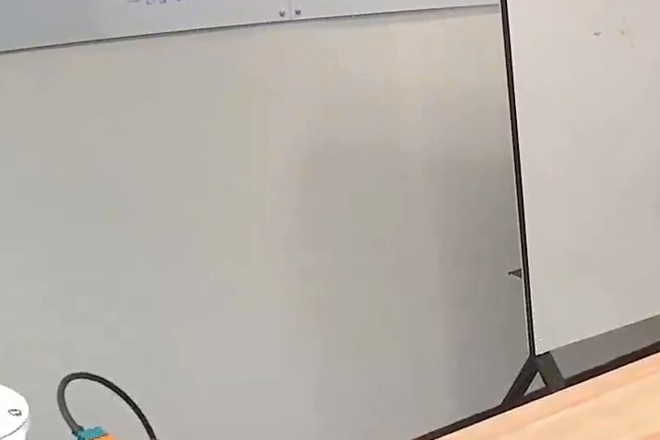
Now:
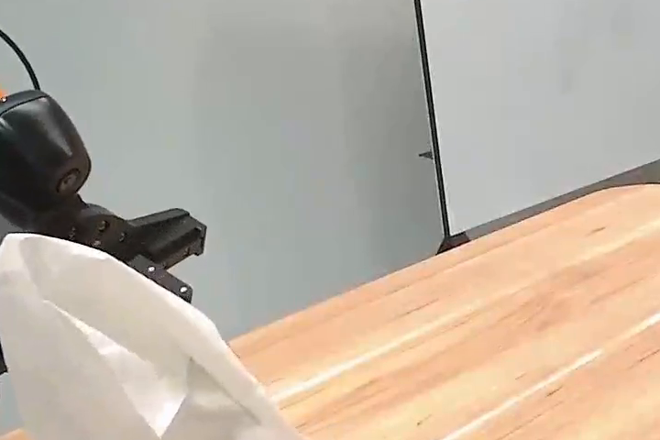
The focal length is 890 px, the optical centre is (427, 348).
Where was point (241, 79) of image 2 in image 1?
[338, 193]
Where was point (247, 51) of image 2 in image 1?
[345, 166]
